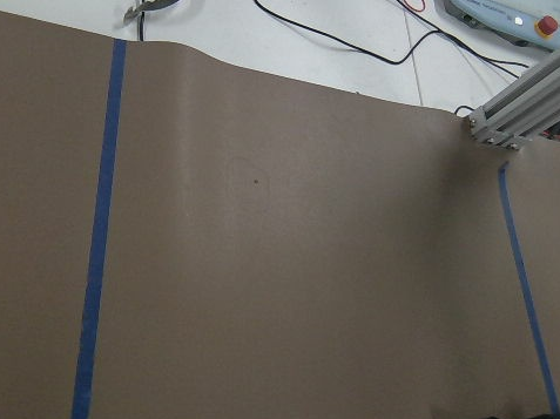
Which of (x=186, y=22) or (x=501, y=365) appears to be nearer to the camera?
(x=501, y=365)

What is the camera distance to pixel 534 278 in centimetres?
53.6

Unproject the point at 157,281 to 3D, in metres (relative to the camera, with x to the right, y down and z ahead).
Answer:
(-0.087, 0.051, 0.389)

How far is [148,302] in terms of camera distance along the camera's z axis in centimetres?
38.0

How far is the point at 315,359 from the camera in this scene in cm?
41.4

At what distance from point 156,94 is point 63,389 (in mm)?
235

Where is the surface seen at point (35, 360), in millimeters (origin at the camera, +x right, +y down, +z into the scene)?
(-151, 94, 338)

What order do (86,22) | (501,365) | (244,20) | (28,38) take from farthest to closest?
(244,20)
(86,22)
(501,365)
(28,38)

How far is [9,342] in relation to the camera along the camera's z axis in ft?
1.104

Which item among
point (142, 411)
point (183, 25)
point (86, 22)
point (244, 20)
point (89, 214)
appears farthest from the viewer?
point (244, 20)

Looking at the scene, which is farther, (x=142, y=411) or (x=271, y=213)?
(x=271, y=213)

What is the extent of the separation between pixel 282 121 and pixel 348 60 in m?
0.264

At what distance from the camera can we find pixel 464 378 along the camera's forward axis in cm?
45.9

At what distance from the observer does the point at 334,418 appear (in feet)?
1.319

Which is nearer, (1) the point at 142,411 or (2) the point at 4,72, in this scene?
(1) the point at 142,411

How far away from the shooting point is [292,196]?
46.3cm

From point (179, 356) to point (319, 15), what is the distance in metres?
0.514

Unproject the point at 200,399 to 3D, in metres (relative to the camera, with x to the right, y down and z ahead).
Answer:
(-0.053, 0.127, 0.369)

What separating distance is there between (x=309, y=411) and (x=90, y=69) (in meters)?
0.311

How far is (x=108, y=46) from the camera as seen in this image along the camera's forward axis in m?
0.447

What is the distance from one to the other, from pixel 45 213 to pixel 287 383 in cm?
20.8

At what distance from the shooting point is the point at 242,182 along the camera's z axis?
1.472 feet

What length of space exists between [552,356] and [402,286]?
164 mm
